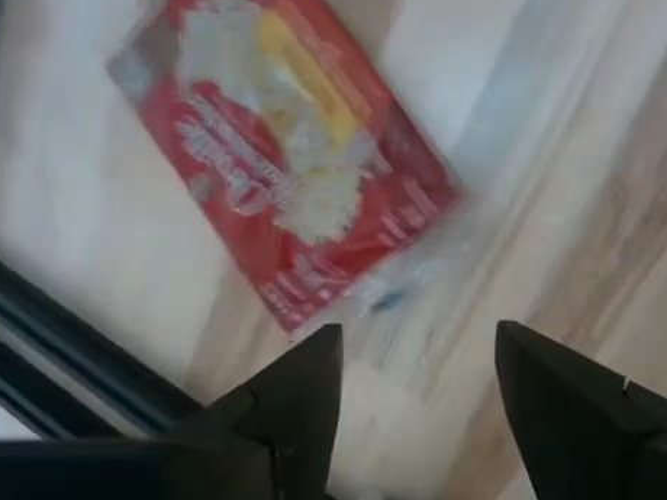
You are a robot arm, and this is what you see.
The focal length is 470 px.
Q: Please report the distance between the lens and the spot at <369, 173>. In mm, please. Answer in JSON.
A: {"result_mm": 199}
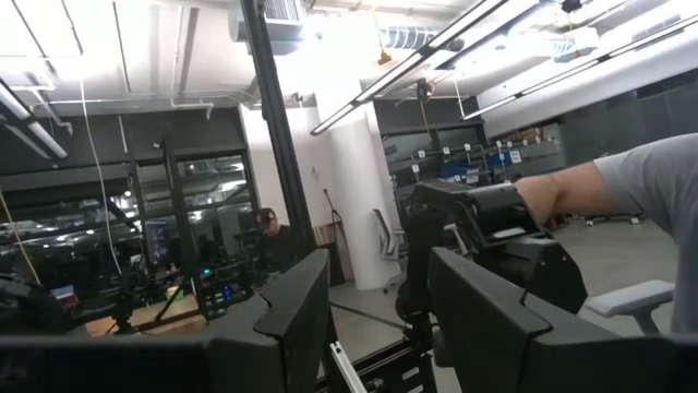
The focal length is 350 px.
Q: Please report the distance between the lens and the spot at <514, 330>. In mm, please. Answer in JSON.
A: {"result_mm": 62}
